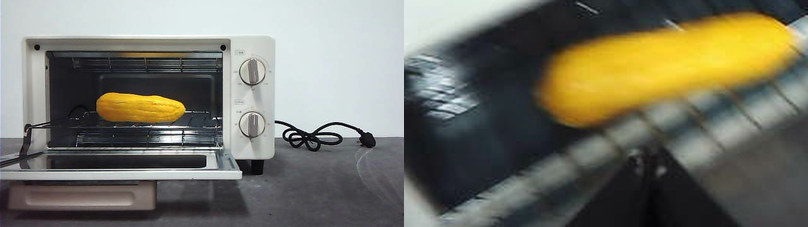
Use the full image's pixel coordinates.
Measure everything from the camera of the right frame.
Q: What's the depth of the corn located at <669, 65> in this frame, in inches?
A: It's roughly 13.7 in from the lens.
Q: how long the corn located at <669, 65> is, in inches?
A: About 5.4 in, I think.
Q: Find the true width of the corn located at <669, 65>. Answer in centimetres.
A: My estimate is 3.8 cm.
